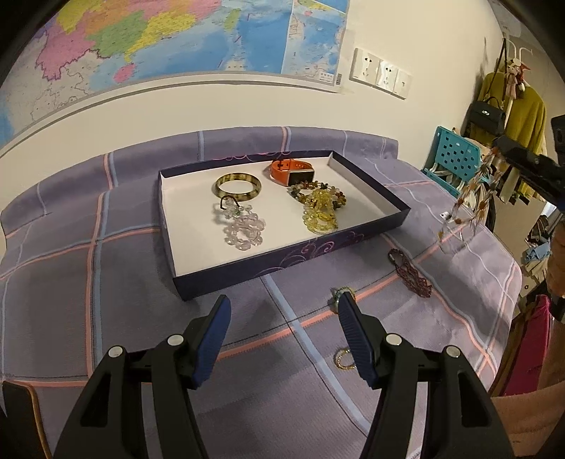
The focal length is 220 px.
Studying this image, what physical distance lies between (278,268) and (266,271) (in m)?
0.011

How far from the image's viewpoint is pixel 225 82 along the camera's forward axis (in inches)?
11.37

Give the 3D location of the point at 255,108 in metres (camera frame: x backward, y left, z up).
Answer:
(-0.350, 0.053, 0.257)

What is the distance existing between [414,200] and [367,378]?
1.251ft

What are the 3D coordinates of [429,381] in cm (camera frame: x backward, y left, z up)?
(-5.8, -5.8, -5.5)

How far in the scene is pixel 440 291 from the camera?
8.06 inches

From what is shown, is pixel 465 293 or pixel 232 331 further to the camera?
pixel 465 293

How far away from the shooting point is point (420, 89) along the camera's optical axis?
0.469m

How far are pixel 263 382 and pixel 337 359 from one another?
58mm

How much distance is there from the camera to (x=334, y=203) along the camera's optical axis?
10.89 inches

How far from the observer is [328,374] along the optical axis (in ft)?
0.447

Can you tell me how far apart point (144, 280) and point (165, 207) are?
0.359ft

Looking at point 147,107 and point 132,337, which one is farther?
point 147,107

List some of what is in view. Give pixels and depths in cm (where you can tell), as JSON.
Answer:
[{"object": "yellow bead bracelet", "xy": [319, 211]}, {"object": "bangle", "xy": [238, 185]}, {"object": "orange watch", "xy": [292, 171], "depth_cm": 28.7}, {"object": "tray", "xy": [367, 184], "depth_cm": 32.2}, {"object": "mixed bead bracelet", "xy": [469, 197]}, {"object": "dark red bracelet", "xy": [411, 272]}]

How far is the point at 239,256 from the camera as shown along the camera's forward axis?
0.661 ft

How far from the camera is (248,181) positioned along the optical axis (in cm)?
29.9

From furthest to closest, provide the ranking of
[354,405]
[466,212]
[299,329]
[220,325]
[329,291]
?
[466,212] → [329,291] → [299,329] → [354,405] → [220,325]

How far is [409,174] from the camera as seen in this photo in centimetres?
45.0
